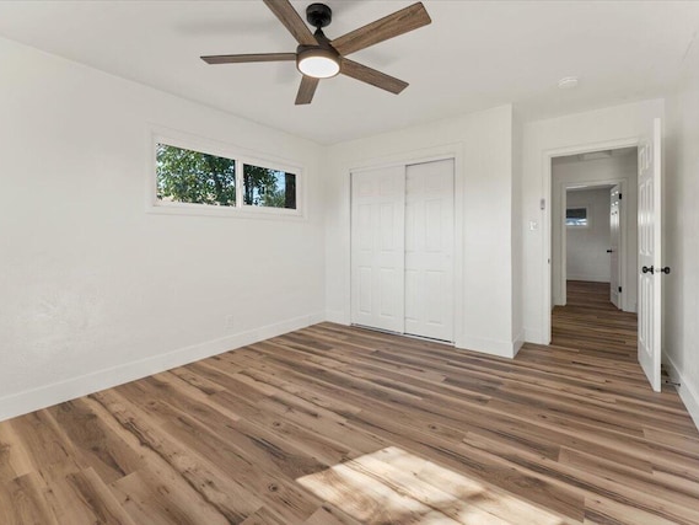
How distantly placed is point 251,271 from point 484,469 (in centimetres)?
298

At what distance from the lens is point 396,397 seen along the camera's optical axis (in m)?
2.56

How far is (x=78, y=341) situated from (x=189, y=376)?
857 mm

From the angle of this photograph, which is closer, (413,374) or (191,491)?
(191,491)

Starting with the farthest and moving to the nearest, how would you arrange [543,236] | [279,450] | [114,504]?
[543,236]
[279,450]
[114,504]

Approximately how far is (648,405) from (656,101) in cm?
274

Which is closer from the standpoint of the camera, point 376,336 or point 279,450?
point 279,450

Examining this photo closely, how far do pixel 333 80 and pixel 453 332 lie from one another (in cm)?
279

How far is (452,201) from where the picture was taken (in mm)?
3764

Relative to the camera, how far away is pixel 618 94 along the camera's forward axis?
9.82 feet

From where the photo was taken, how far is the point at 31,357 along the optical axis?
2472 mm

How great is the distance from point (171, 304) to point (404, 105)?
292 cm

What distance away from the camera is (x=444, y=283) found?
3858 millimetres

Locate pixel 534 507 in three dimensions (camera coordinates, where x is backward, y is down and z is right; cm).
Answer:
(-147, 107, 81)

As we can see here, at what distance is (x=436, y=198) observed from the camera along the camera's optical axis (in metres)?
3.89

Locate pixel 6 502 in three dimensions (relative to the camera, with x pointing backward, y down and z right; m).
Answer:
(-1.62, 1.10, -1.57)

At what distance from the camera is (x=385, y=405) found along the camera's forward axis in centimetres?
245

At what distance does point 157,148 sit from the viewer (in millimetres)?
3168

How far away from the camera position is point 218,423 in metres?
2.24

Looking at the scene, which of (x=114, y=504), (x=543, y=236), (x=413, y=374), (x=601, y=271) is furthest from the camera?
(x=601, y=271)

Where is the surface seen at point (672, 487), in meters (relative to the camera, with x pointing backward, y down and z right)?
(-1.54, 1.05, 1.51)

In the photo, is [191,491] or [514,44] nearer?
[191,491]

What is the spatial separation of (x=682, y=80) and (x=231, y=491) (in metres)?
4.17
